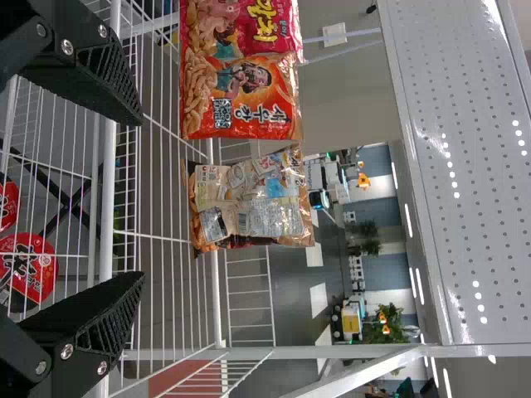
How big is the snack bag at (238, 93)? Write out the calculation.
True span ≈ 19.7 cm
Edge pixels: (182, 93), (297, 94)
Apparent span = sqrt((297 - 182)^2 + (94 - 93)^2) = 115 px
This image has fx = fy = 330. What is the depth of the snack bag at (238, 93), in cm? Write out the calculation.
Distance = focal length * true span / apparent span = 330 * 19.7 / 115 = 56.5 cm
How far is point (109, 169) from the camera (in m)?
0.361
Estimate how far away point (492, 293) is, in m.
0.447
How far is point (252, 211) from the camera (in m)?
0.509
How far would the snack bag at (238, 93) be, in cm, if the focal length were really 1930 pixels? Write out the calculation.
Distance = focal length * true span / apparent span = 1930 * 19.7 / 115 = 330.6 cm
